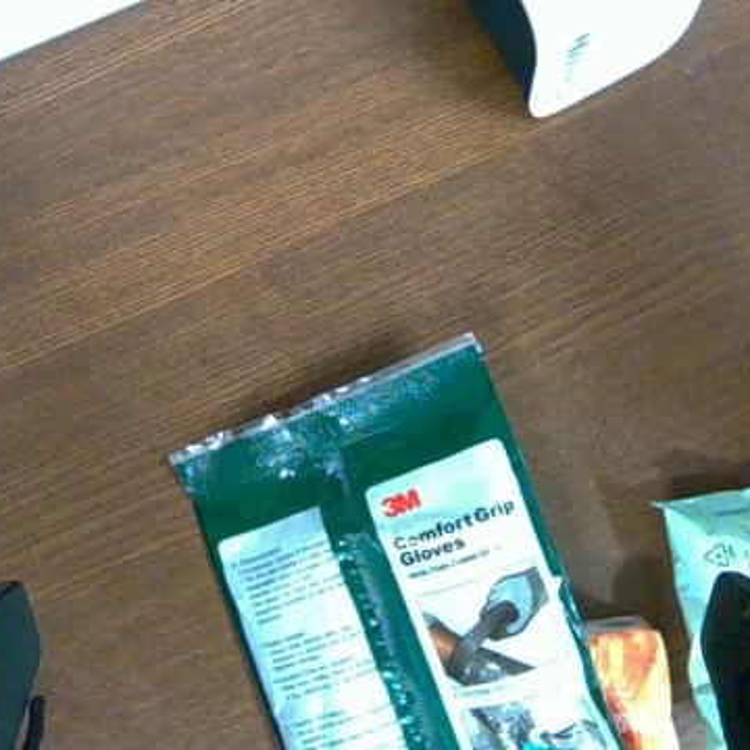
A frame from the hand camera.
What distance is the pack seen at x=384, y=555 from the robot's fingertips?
Something like 182 millimeters.
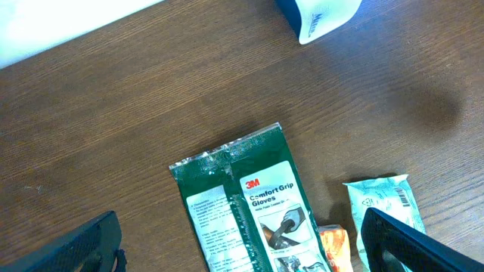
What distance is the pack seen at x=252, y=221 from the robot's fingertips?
Something like 186 millimeters.
